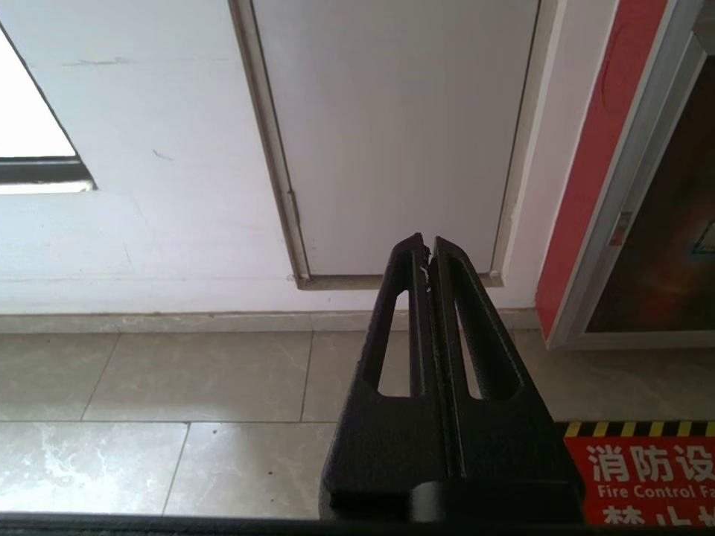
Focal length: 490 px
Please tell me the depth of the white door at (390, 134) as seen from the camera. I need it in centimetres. roughly 102.9 cm
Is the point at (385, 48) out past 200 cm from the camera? no
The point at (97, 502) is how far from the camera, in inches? roughly 46.9 in
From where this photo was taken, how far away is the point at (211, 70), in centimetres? roughly 92.2 cm
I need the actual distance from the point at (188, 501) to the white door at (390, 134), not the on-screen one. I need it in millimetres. roughly 965 mm
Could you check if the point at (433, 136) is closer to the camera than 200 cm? yes
